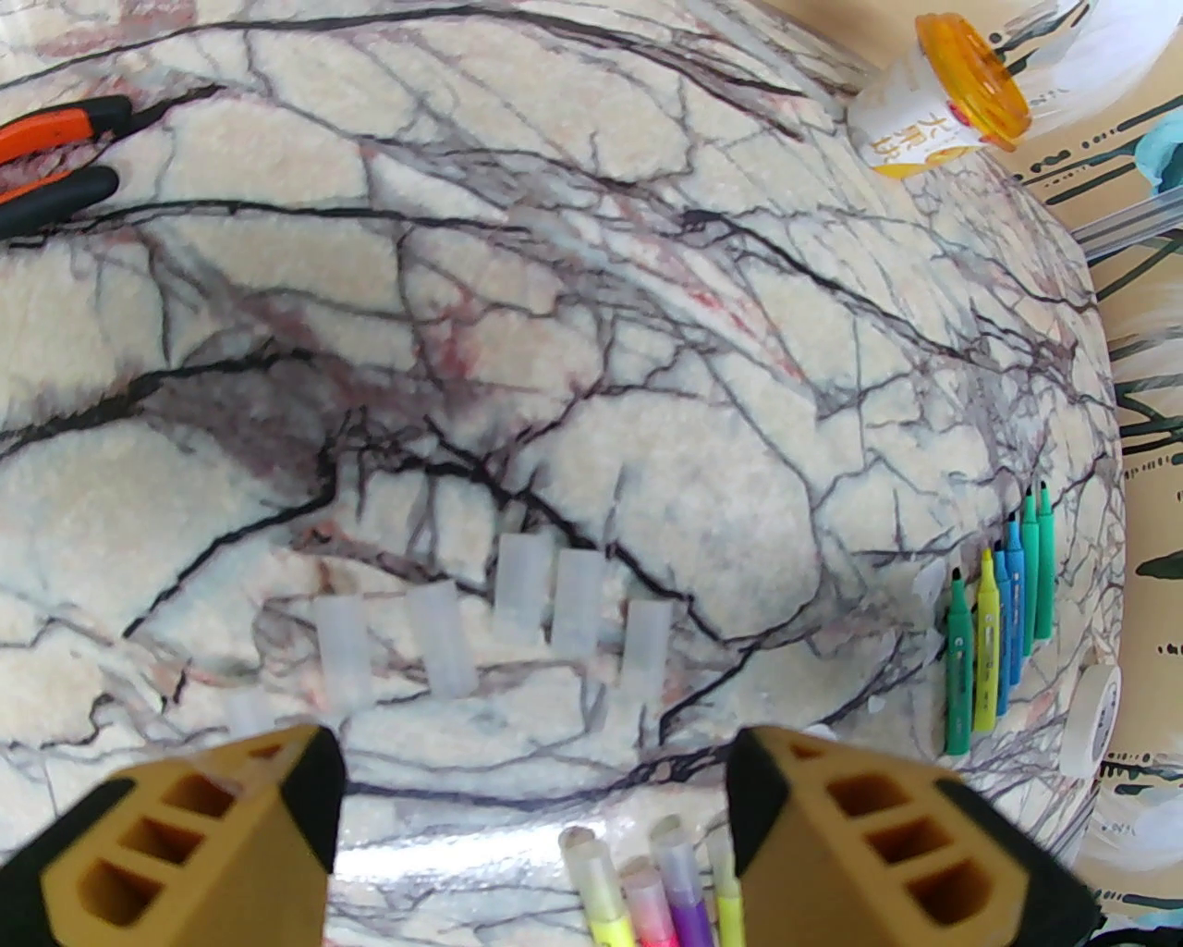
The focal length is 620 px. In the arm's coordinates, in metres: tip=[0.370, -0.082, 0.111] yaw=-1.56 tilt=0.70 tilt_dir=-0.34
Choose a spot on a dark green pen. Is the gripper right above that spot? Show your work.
Dark green pen: at (958, 656)
Where the gripper would land: (415, 652)
Gap right in the picture ≈ 0.289 m
Gap up in the picture ≈ -0.036 m
Picture right, in the arm's axes = (cos(yaw), sin(yaw)) = (cos(-1.56), sin(-1.56)) = (0.011, -1.000)
Picture up, in the arm's axes = (-sin(yaw), cos(yaw)) = (1.000, 0.011)
Move = gap right × picture right + gap up × picture up = 0.289 × (0.011, -1.000) + (-0.036) × (1.000, 0.011) = (-0.033, -0.289) m
Target = tip + move = (0.370, -0.082) + (-0.033, -0.289) = (0.337, -0.371) m
Distance to move = √((-0.033)² + (-0.289)²) = 0.291 m
Lined up (within 0.02 m)? 0.291 ≥ 0.02, so no
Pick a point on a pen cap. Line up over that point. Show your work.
Pen cap: at (671, 843)
Where the gripper would land: (415, 652)
Gap right in the picture ≈ 0.096 m
Gap up in the picture ≈ -0.087 m
Picture right, in the arm's axes = (cos(yaw), sin(yaw)) = (cos(-1.56), sin(-1.56)) = (0.011, -1.000)
Picture up, in the arm's axes = (-sin(yaw), cos(yaw)) = (1.000, 0.011)
Move = gap right × picture right + gap up × picture up = 0.096 × (0.011, -1.000) + (-0.087) × (1.000, 0.011) = (-0.086, -0.097) m
Target = tip + move = (0.370, -0.082) + (-0.086, -0.097) = (0.284, -0.179) m
Distance to move = √((-0.086)² + (-0.097)²) = 0.130 m
Lined up before moving (within 0.02 m)? 0.130 ≥ 0.02, so no
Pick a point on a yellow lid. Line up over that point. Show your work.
Yellow lid: at (975, 80)
Where the gripper would land: (415, 652)
Gap right in the picture ≈ 0.244 m
Gap up in the picture ≈ 0.255 m
Picture right, in the arm's axes = (cos(yaw), sin(yaw)) = (cos(-1.56), sin(-1.56)) = (0.011, -1.000)
Picture up, in the arm's axes = (-sin(yaw), cos(yaw)) = (1.000, 0.011)
Move = gap right × picture right + gap up × picture up = 0.244 × (0.011, -1.000) + 0.255 × (1.000, 0.011) = (0.258, -0.241) m
Target = tip + move = (0.370, -0.082) + (0.258, -0.241) = (0.628, -0.323) m
Distance to move = √(0.258² + (-0.241)²) = 0.353 m
Lined up before moving (within 0.02 m)? 0.353 ≥ 0.02, so no
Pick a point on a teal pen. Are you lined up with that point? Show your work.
Teal pen: at (1029, 501)
Where the gripper would land: (415, 652)
Gap right in the picture ≈ 0.400 m
Gap up in the picture ≈ 0.052 m
Picture right, in the arm's axes = (cos(yaw), sin(yaw)) = (cos(-1.56), sin(-1.56)) = (0.011, -1.000)
Picture up, in the arm's axes = (-sin(yaw), cos(yaw)) = (1.000, 0.011)
Move = gap right × picture right + gap up × picture up = 0.400 × (0.011, -1.000) + 0.052 × (1.000, 0.011) = (0.056, -0.399) m
Target = tip + move = (0.370, -0.082) + (0.056, -0.399) = (0.426, -0.481) m
Distance to move = √(0.056² + (-0.399)²) = 0.403 m
Lined up (within 0.02 m)? 0.403 ≥ 0.02, so no
